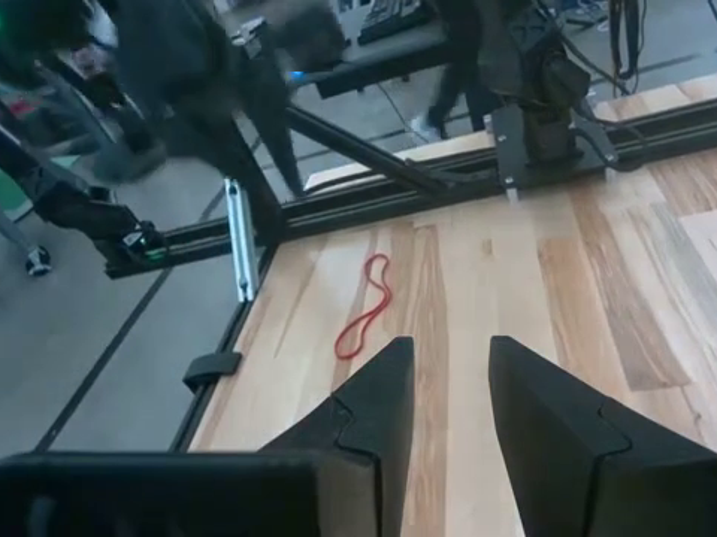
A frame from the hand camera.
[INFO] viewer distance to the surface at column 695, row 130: 490 millimetres
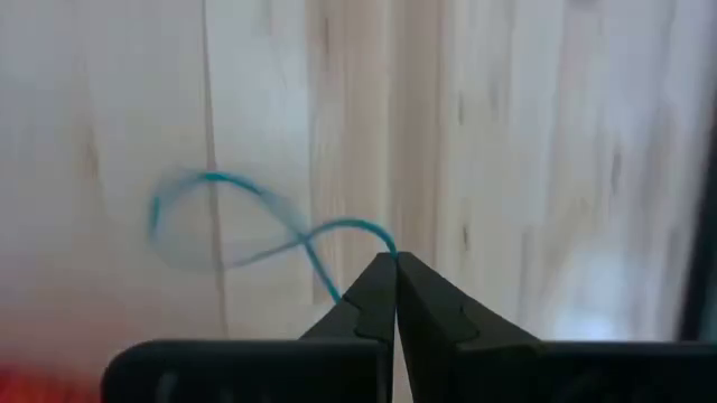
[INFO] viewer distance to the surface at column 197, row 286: 167 millimetres
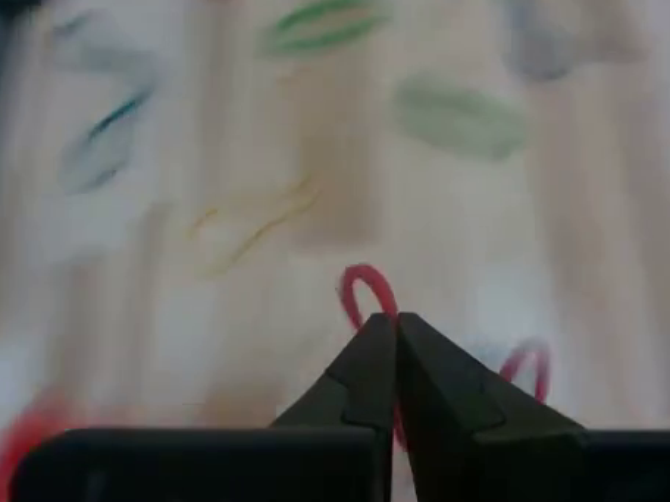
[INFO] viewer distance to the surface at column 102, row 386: 240 millimetres
